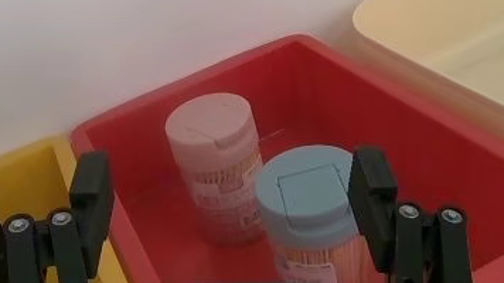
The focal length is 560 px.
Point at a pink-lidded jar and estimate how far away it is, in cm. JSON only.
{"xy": [211, 132], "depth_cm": 31.5}
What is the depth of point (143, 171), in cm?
40.5
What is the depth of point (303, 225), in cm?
24.3
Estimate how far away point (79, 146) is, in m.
0.365
